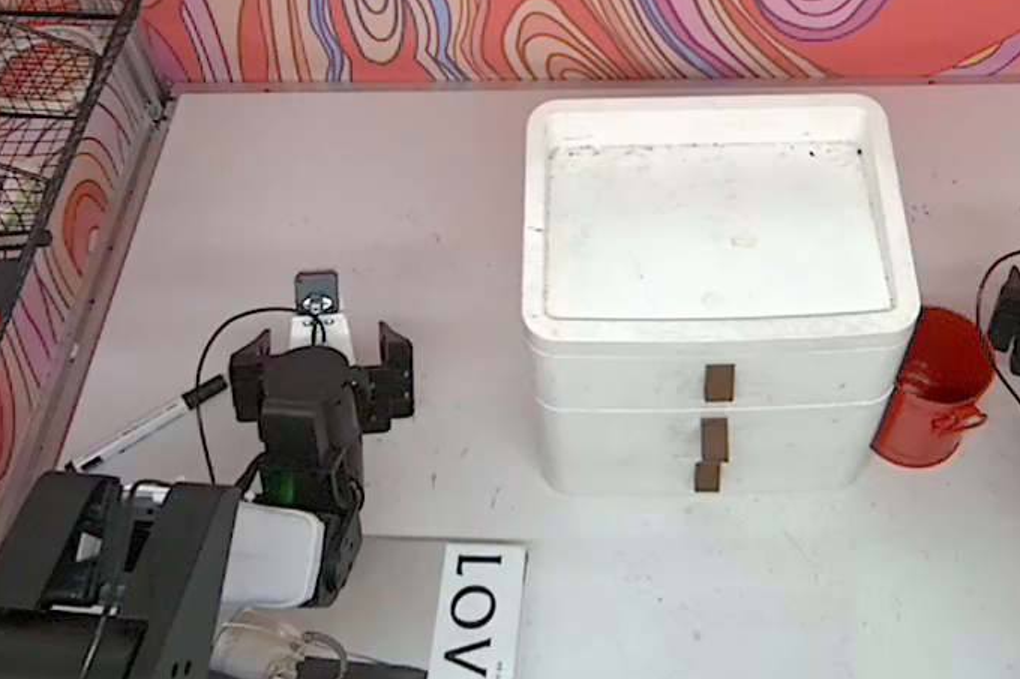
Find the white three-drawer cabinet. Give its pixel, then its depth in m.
(719, 293), 0.769 m
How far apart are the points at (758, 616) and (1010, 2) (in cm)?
70.5
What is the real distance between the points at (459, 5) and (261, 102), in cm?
25.6
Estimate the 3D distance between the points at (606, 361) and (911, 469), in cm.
34.2
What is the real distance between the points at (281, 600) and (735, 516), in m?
0.404
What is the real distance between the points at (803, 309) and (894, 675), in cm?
32.1
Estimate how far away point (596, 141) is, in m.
0.853
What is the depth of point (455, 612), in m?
0.826
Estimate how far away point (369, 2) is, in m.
1.183
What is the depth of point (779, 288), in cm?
76.9
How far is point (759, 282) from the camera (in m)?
0.781
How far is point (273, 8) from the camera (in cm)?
118.3
